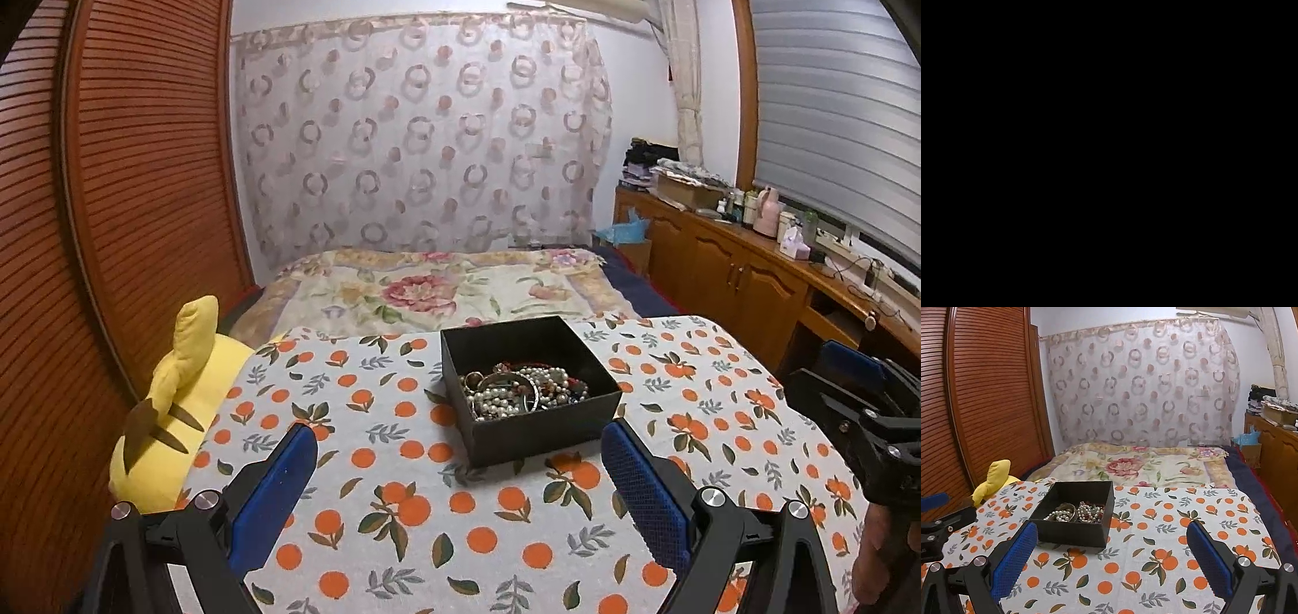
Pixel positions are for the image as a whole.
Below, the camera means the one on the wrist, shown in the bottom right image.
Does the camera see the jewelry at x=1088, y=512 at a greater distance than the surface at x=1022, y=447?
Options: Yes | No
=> No
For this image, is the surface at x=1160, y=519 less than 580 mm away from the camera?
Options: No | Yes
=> Yes
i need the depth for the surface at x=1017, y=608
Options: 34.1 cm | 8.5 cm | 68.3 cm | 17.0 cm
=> 17.0 cm
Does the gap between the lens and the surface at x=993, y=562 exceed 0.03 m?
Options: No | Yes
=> Yes
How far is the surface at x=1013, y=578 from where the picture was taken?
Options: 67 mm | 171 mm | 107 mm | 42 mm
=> 67 mm
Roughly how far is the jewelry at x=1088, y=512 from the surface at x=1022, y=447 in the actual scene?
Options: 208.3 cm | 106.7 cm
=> 106.7 cm
